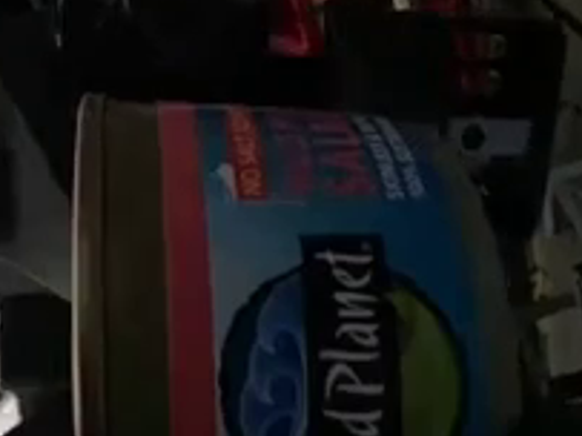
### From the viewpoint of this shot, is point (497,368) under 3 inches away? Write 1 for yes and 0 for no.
0

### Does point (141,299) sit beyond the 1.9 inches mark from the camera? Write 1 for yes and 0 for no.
1

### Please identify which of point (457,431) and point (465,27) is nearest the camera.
Point (457,431) sits closer.

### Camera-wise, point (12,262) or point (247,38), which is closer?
I'd say point (12,262).

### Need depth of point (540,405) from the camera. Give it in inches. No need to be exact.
4 inches or so.

